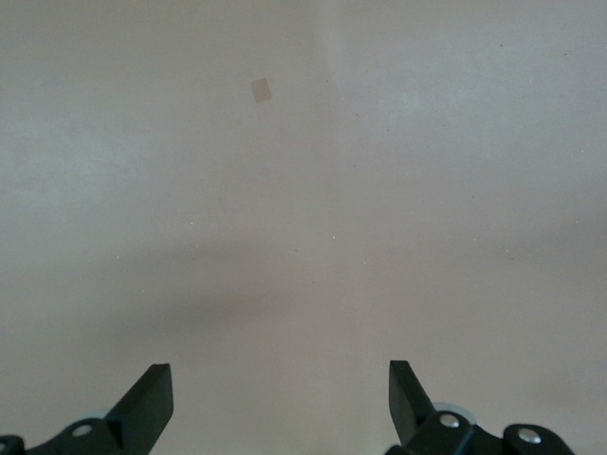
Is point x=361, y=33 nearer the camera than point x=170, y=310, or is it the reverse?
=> Point x=361, y=33
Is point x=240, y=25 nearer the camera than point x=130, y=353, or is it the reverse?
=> Point x=240, y=25
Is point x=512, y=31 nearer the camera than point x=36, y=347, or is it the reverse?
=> Point x=512, y=31
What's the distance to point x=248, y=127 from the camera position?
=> 53.8 centimeters
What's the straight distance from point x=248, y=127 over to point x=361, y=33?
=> 20.7 centimeters
